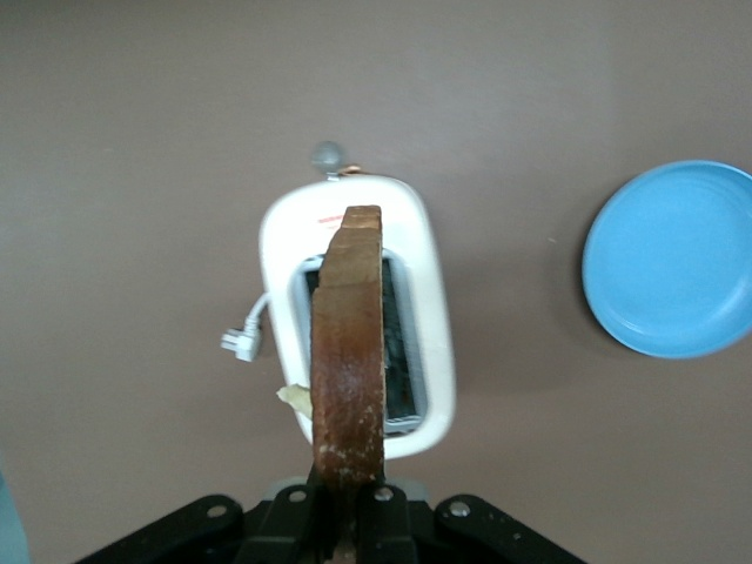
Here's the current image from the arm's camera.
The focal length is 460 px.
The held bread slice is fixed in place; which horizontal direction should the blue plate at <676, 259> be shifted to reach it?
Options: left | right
left
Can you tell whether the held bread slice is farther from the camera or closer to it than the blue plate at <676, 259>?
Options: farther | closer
closer
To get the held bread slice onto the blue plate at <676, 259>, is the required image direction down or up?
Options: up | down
up
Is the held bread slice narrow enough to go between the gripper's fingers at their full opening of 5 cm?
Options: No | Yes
Yes
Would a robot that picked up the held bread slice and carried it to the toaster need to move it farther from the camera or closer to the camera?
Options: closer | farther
farther
